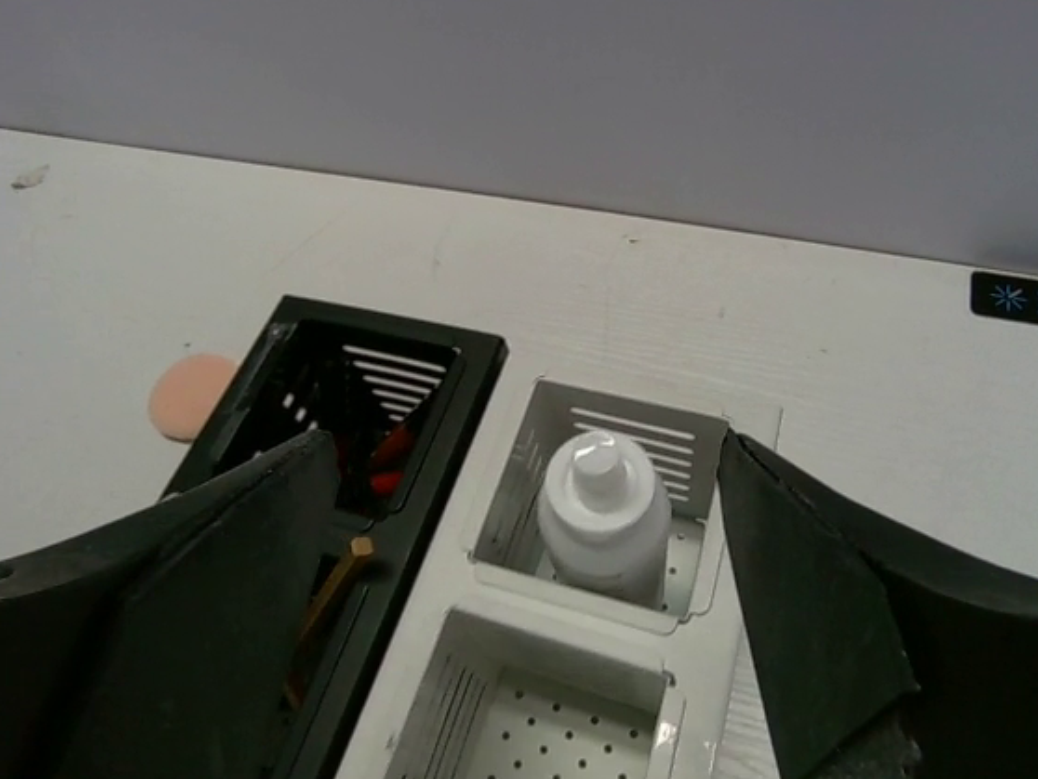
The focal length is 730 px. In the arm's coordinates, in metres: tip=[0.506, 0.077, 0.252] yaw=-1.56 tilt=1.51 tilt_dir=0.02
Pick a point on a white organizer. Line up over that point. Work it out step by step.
White organizer: at (540, 731)
Where the gripper would land: (575, 608)
Gap right in the picture ≈ -0.025 m
Gap up in the picture ≈ -0.020 m
Picture right, in the arm's axes = (cos(yaw), sin(yaw)) = (cos(-1.56), sin(-1.56)) = (0.011, -1.000)
Picture up, in the arm's axes = (-sin(yaw), cos(yaw)) = (1.000, 0.011)
Move = gap right × picture right + gap up × picture up = -0.025 × (0.011, -1.000) + (-0.020) × (1.000, 0.011) = (-0.020, 0.025) m
Goal = tip + move = (0.506, 0.077) + (-0.020, 0.025) = (0.486, 0.102) m
Distance to move = √((-0.020)² + 0.025²) = 0.032 m
Lined up before moving (within 0.02 m)? 0.032 ≥ 0.02, so no
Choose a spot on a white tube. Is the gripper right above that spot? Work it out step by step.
White tube: at (603, 508)
Where the gripper would land: (575, 608)
Gap right in the picture ≈ 0.012 m
Gap up in the picture ≈ 0.018 m
Picture right, in the arm's axes = (cos(yaw), sin(yaw)) = (cos(-1.56), sin(-1.56)) = (0.011, -1.000)
Picture up, in the arm's axes = (-sin(yaw), cos(yaw)) = (1.000, 0.011)
Move = gap right × picture right + gap up × picture up = 0.012 × (0.011, -1.000) + 0.018 × (1.000, 0.011) = (0.018, -0.012) m
Goal = tip + move = (0.506, 0.077) + (0.018, -0.012) = (0.524, 0.065) m
Distance to move = √(0.018² + (-0.012)²) = 0.022 m
Lined up (within 0.02 m)? 0.022 ≥ 0.02, so no
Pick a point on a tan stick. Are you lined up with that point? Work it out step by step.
Tan stick: at (343, 567)
Where the gripper would land: (575, 608)
Gap right in the picture ≈ -0.077 m
Gap up in the picture ≈ 0.013 m
Picture right, in the arm's axes = (cos(yaw), sin(yaw)) = (cos(-1.56), sin(-1.56)) = (0.011, -1.000)
Picture up, in the arm's axes = (-sin(yaw), cos(yaw)) = (1.000, 0.011)
Move = gap right × picture right + gap up × picture up = -0.077 × (0.011, -1.000) + 0.013 × (1.000, 0.011) = (0.012, 0.077) m
Goal = tip + move = (0.506, 0.077) + (0.012, 0.077) = (0.518, 0.154) m
Distance to move = √(0.012² + 0.077²) = 0.078 m
Lined up (within 0.02 m)? 0.078 ≥ 0.02, so no
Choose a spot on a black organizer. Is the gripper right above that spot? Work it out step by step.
Black organizer: at (428, 491)
Where the gripper would land: (575, 608)
Gap right in the picture ≈ -0.053 m
Gap up in the picture ≈ 0.044 m
Picture right, in the arm's axes = (cos(yaw), sin(yaw)) = (cos(-1.56), sin(-1.56)) = (0.011, -1.000)
Picture up, in the arm's axes = (-sin(yaw), cos(yaw)) = (1.000, 0.011)
Move = gap right × picture right + gap up × picture up = -0.053 × (0.011, -1.000) + 0.044 × (1.000, 0.011) = (0.043, 0.053) m
Goal = tip + move = (0.506, 0.077) + (0.043, 0.053) = (0.549, 0.130) m
Distance to move = √(0.043² + 0.053²) = 0.068 m
Lined up (within 0.02 m)? 0.068 ≥ 0.02, so no
